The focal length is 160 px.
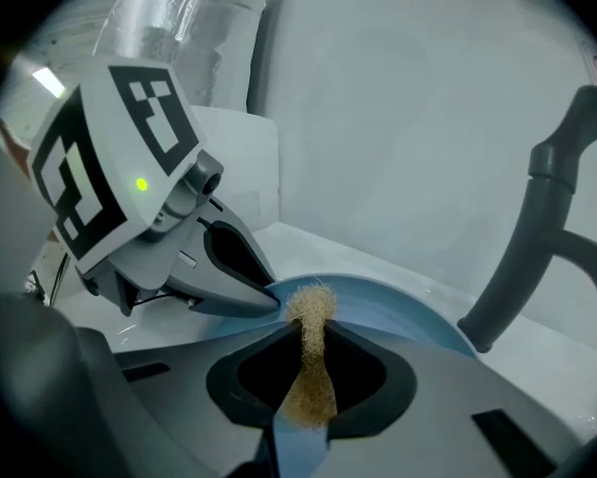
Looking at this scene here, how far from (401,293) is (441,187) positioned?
0.16 meters

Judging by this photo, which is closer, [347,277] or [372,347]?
[372,347]

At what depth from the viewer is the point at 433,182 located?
0.16m

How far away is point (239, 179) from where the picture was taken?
0.28 meters

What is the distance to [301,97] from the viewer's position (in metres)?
0.26

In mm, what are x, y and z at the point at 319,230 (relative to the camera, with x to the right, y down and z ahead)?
(41, -18, 311)

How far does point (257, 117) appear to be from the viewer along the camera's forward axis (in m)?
0.27

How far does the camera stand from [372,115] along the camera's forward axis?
0.612 ft

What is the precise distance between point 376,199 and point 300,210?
0.518ft

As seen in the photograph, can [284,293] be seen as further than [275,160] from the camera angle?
No

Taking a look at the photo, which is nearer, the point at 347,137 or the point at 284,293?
the point at 284,293

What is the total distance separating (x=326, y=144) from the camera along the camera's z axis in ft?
0.82

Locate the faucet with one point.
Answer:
(547, 238)

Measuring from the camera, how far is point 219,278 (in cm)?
9.4

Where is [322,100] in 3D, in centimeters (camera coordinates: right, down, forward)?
(3.8, -25.3, 23.0)

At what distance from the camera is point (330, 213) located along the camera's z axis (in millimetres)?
284

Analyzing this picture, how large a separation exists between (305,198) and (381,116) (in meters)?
0.20

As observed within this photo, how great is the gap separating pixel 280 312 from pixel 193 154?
145 millimetres
